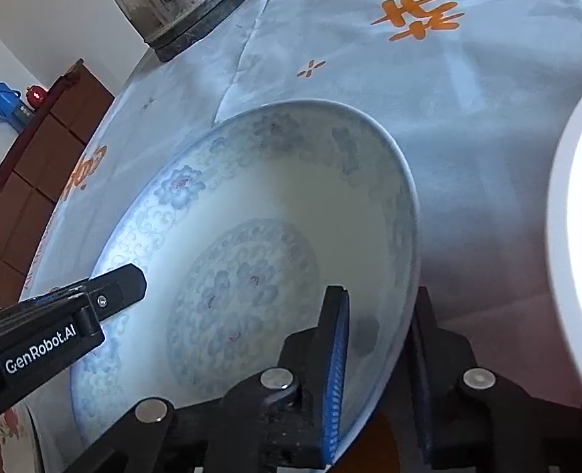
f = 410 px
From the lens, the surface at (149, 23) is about 46.4 centimetres away.
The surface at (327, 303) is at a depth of 11.2 centimetres.
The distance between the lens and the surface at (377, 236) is 13.6 centimetres.
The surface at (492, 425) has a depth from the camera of 6.1 centimetres.
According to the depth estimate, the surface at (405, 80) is 19.1 centimetres from the camera.
